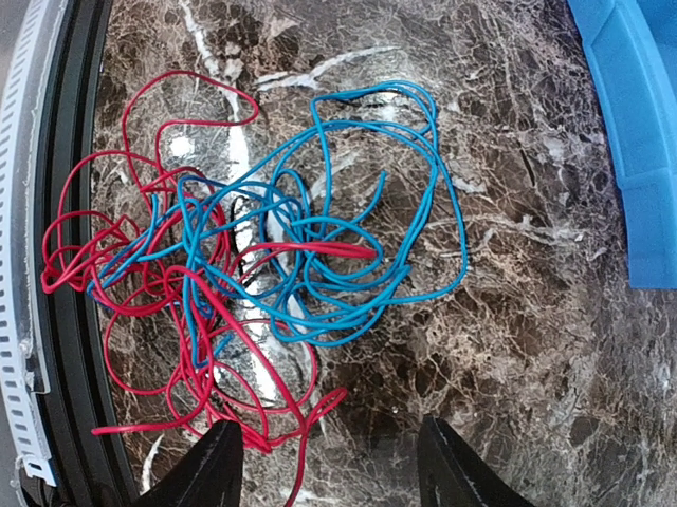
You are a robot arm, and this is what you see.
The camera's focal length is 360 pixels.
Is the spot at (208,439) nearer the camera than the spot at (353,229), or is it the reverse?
the spot at (208,439)
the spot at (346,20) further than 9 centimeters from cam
yes
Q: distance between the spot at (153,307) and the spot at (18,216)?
around 16.2 centimeters
